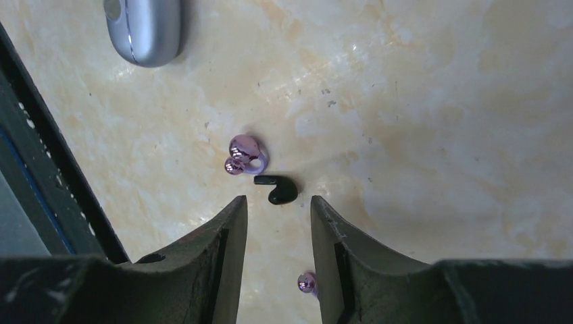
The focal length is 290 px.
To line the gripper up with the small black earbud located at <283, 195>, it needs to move 0.2 cm to the right.
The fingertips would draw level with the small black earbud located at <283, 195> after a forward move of 2.0 cm.
